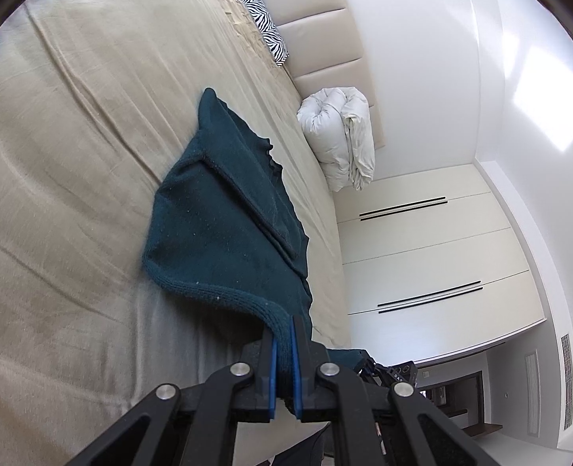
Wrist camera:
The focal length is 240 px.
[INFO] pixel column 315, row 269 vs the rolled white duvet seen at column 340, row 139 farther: the rolled white duvet seen at column 340, row 139
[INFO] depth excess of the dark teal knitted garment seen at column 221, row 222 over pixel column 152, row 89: 9.9 cm
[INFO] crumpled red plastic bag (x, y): not found
